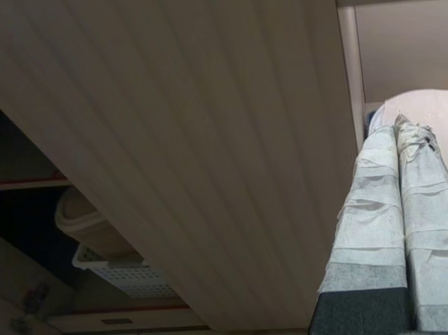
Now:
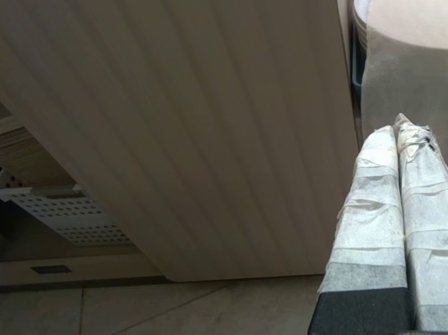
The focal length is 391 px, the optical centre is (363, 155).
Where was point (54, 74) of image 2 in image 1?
[152, 208]
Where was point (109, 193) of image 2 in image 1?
[176, 274]
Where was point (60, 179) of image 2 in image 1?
[130, 254]
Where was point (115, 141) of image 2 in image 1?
[188, 244]
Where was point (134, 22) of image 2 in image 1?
[216, 182]
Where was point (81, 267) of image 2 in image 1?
[138, 317]
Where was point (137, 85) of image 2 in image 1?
[212, 214]
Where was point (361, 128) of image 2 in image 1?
hidden
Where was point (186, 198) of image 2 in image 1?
[237, 277]
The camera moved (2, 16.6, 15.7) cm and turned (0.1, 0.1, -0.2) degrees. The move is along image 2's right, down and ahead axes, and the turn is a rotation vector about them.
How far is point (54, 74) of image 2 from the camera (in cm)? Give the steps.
Match in image 1: (152, 208)
Lens distortion: too large to triangulate
Depth ≈ 41.7 cm
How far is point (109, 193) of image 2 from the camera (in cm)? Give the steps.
Match in image 1: (176, 274)
Lens distortion: small
Without the rotation = (176, 274) rotated by (-0.1, -0.1, 0.2) degrees = (175, 274)
Shift in y = 274 - 193 = 81 px
Pixels from centre = 274 - 155 = 119 px
Depth = (focal length × move down - pixels from centre × move ahead) / shift = (391 × 16.6 - 119 × 15.7) / 81 = (6490.6 - 1868.3) / 81 = 4622.3 / 81 = 57.1 cm
